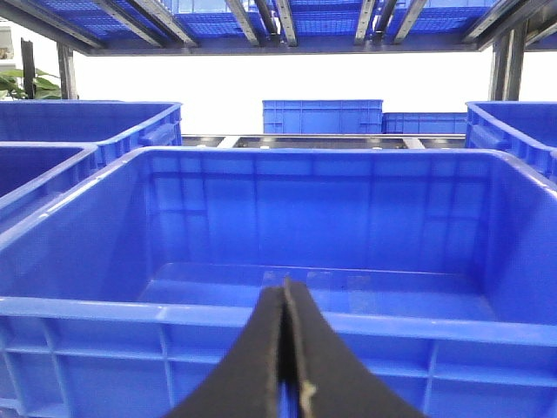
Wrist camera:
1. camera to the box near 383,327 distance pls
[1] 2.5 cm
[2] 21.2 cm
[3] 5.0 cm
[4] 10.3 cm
2
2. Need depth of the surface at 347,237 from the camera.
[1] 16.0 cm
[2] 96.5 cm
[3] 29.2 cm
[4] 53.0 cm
4
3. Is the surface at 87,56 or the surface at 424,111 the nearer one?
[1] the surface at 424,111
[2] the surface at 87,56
1
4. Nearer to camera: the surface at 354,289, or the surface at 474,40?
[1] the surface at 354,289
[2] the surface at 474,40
1
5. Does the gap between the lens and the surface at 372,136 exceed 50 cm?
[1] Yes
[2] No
1
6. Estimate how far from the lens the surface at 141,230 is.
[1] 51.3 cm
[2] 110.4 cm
1
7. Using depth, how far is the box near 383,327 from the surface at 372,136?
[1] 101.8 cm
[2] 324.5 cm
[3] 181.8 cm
1
